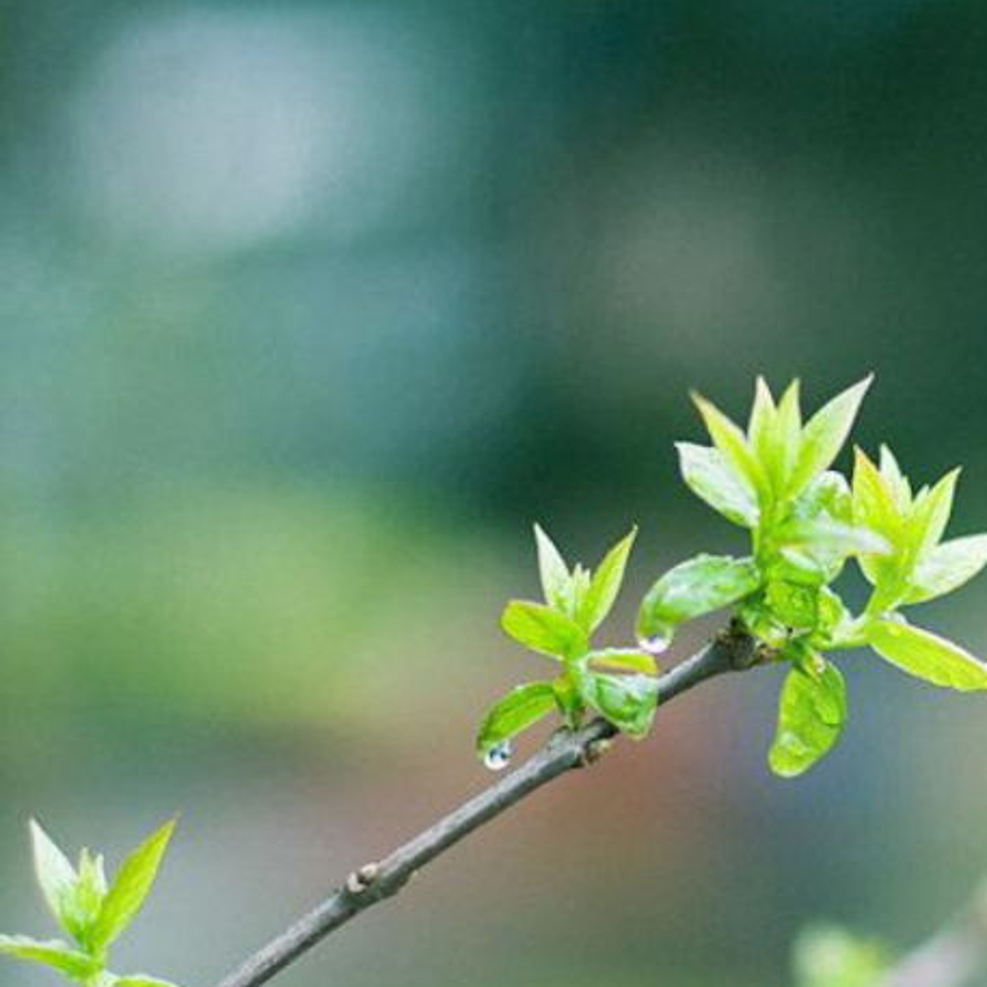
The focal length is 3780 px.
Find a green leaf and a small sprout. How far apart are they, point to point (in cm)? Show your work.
Green leaf: pixel (934, 657), depth ≈ 36.0 cm
Small sprout: pixel (813, 558), depth ≈ 35.8 cm
Difference across the image ≈ 1.5 cm
Depth difference = 36.0 − 35.8 = 0.2 cm
Straight-line distance = √(difference across the image² + depth difference²) = √(1.5² + 0.2²) = 1.5 cm
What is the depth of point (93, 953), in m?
0.384
